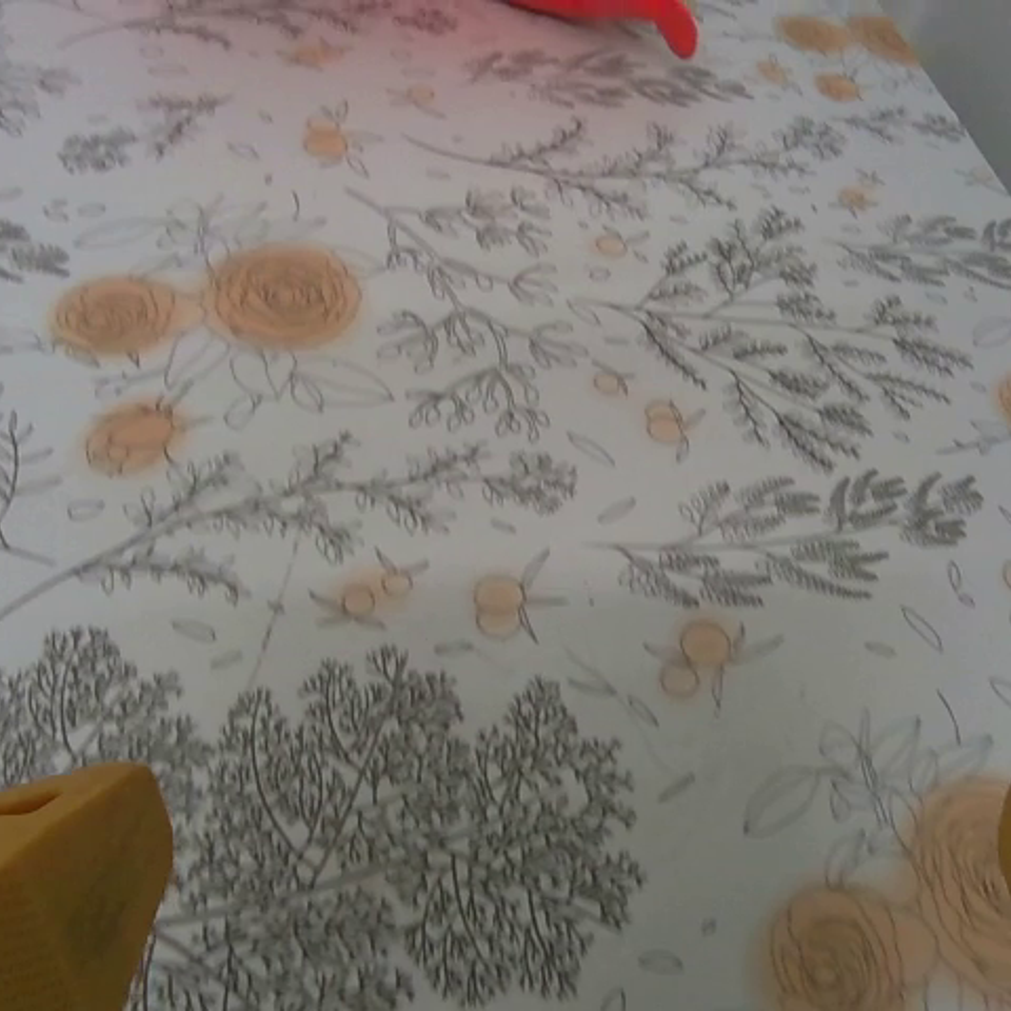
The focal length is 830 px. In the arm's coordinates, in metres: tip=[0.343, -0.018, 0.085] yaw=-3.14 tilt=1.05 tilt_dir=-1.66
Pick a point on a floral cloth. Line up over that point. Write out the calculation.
Floral cloth: pixel (538, 422)
Where the gripper would land: (523, 899)
Error right in the image: about 0.000 m
Error up in the image: about 0.111 m
Image right, in the arm's axes = (cos(yaw), sin(yaw)) = (cos(-3.14), sin(-3.14)) = (-1.000, -0.002)
Image up, in the arm's axes = (-sin(yaw), cos(yaw)) = (0.002, -1.000)
Move = error right * image right + error up * image up = 0.000 * (-1.000, -0.002) + 0.111 * (0.002, -1.000) = (0.000, -0.111) m
Goal = tip + move = (0.343, -0.018) + (0.000, -0.111) = (0.343, -0.129) m
Length of the move = sqrt(0.000^2 + (-0.111)^2) = 0.111 m
Lined up already (within 0.02 m)? 0.111 >= 0.02, so no
